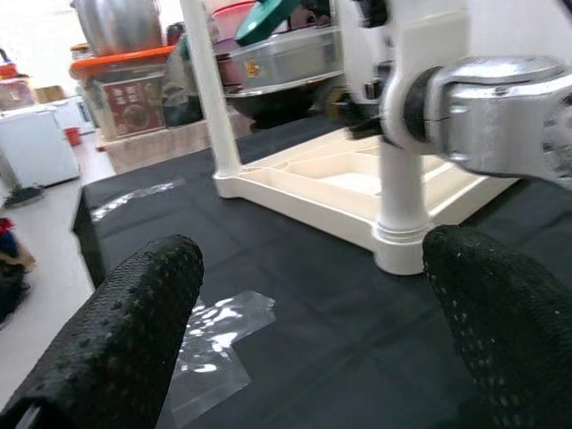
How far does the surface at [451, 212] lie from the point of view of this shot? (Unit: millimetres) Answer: approximately 354 mm
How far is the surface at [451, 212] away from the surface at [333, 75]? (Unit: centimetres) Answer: approximately 86.7 cm
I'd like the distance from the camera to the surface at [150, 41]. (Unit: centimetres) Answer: approximately 130.8 cm
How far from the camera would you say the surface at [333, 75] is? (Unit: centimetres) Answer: approximately 111.3 cm
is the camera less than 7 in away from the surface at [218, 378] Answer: no
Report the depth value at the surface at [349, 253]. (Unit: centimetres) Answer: approximately 36.4 cm
